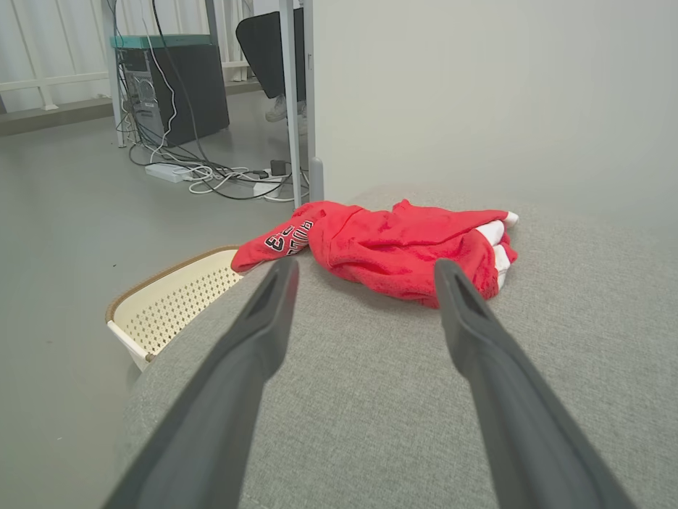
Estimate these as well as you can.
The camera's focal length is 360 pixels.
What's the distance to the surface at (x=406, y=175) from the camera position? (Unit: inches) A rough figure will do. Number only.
35

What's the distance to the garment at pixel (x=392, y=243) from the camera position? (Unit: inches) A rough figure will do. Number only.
12

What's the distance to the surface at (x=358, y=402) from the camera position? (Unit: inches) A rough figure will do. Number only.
9

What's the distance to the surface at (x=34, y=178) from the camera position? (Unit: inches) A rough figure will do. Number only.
66

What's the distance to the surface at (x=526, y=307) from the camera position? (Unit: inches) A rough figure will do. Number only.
11

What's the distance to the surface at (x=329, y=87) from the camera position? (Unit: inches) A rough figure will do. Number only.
35

